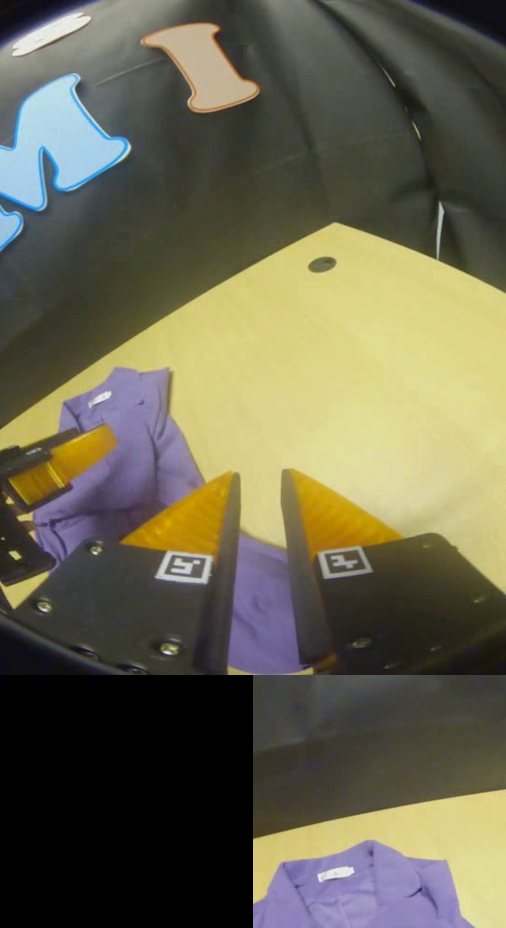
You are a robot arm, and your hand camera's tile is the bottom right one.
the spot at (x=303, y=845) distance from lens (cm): 43.5
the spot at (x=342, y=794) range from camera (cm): 45.9
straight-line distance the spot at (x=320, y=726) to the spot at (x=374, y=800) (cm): 19.8
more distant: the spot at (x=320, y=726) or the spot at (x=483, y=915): spot at (x=320, y=726)
